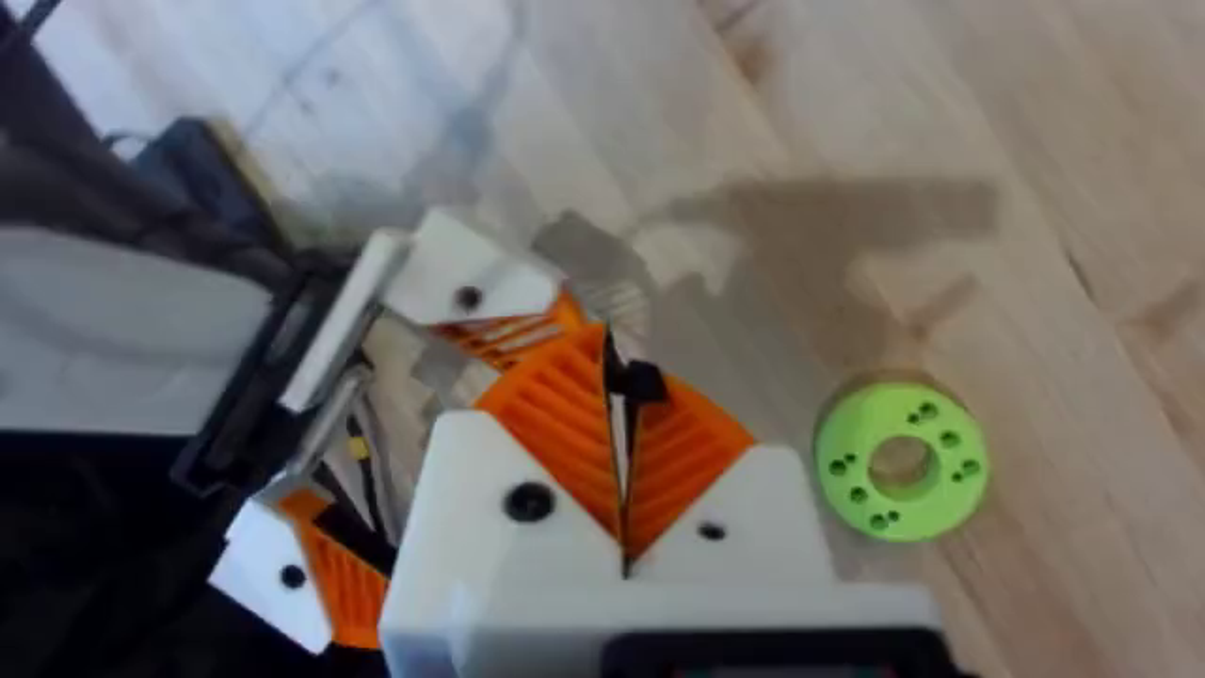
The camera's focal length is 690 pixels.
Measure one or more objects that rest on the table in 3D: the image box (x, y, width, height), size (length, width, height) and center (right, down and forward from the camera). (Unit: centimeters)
1. green plastic ring: [815, 382, 175, 160]; [8.8, 8.5, 2.1]; [16.4, 6.5, 38.2] cm

